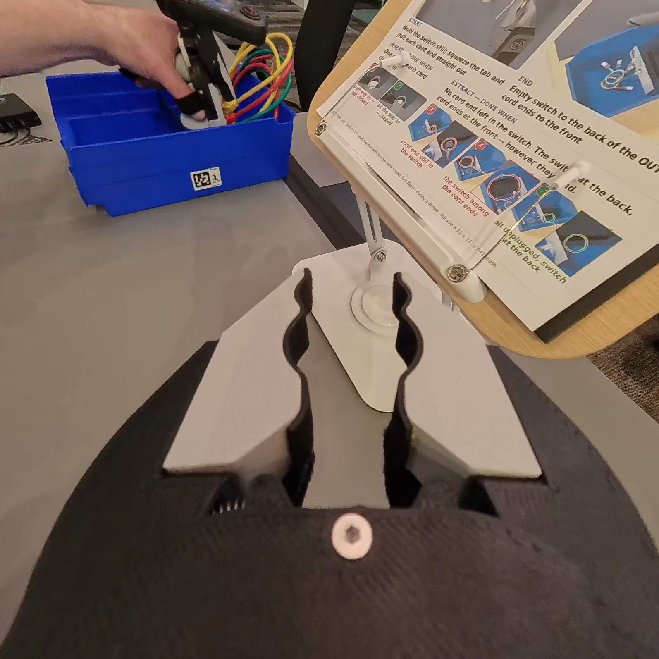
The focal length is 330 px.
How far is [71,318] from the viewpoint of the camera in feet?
1.21

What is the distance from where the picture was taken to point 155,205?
0.48 meters

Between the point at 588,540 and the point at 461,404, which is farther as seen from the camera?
the point at 461,404

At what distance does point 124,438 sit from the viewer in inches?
2.83

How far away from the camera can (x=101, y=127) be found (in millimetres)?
530

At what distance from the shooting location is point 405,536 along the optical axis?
0.169 feet

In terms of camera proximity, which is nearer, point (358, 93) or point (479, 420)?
point (479, 420)

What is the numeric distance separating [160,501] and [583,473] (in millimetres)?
76

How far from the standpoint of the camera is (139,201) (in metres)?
0.46

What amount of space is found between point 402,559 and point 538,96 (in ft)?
0.88

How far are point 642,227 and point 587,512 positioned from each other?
179 mm

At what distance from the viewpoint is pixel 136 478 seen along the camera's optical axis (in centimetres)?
6.5

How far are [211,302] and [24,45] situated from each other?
31.7 cm

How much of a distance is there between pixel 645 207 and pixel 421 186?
0.13 m

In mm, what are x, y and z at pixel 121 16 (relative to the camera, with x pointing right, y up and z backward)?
(-238, 365, -376)

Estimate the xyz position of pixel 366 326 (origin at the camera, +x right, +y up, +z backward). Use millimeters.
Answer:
(44, 6, -378)

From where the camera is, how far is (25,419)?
0.31 meters

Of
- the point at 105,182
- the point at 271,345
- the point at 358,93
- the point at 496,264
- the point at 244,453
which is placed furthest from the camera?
the point at 105,182

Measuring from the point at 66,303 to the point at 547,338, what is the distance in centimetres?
45.3

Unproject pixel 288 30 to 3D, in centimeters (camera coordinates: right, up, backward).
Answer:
(-42.2, 322.4, -337.1)

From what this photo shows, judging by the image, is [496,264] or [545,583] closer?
[545,583]

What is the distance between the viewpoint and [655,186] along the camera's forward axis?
157 mm

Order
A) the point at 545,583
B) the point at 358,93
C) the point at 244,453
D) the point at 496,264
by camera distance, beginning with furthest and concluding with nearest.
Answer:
the point at 358,93 > the point at 496,264 > the point at 244,453 > the point at 545,583
